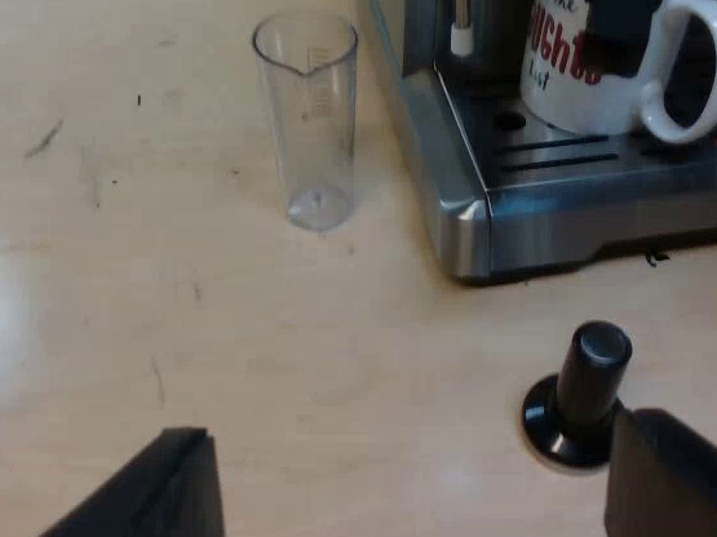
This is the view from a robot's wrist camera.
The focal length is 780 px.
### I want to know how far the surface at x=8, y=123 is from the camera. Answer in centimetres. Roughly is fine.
about 52 cm

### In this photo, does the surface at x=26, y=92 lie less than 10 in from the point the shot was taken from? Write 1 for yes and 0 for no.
0

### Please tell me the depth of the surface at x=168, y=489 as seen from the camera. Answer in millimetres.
about 96 mm

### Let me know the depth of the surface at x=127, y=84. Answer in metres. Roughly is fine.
about 0.55 m

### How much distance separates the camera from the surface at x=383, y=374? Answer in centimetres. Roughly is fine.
about 39 cm

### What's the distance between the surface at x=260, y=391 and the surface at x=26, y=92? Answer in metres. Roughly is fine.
about 0.30 m

